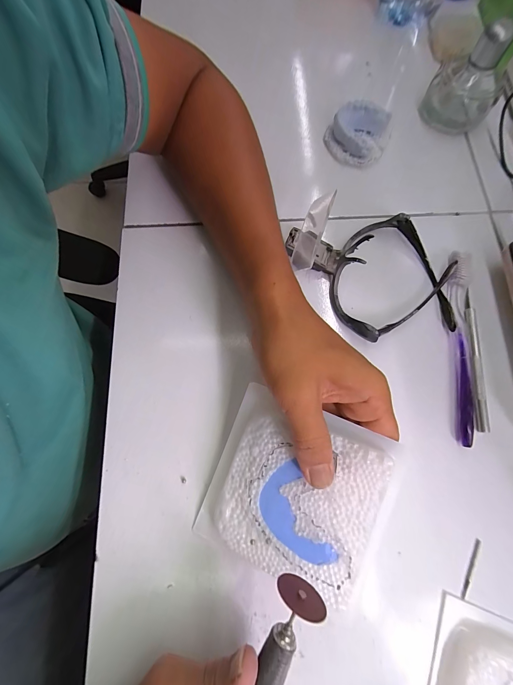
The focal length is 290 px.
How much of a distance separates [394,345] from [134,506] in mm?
262

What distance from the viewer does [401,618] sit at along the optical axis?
0.216m

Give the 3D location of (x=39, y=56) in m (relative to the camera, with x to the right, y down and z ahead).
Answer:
(-0.115, -0.151, 0.153)

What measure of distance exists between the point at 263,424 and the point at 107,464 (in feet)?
0.457

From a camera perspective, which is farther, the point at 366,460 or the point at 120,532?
the point at 120,532

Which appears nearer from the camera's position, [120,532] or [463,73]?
[120,532]

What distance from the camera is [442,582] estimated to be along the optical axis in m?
0.222

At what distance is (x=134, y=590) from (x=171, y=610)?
0.032 m

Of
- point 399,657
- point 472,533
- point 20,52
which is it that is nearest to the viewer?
point 20,52

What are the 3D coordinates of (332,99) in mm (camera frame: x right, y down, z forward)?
(190, -607, 721)

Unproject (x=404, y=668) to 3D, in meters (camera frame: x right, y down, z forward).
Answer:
(0.107, 0.234, 0.208)

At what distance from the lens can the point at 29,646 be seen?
39.4 centimetres

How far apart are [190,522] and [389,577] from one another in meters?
0.161

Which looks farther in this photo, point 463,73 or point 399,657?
point 463,73

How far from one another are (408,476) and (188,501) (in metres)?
0.183

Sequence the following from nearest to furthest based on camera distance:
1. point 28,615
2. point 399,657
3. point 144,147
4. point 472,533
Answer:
point 399,657
point 472,533
point 144,147
point 28,615

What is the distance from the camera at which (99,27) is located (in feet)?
0.587

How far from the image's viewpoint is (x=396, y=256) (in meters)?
0.296

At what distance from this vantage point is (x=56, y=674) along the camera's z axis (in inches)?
15.31

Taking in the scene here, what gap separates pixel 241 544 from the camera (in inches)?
8.07

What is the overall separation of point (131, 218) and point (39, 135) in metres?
0.141

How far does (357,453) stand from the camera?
195mm

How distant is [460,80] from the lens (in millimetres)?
336
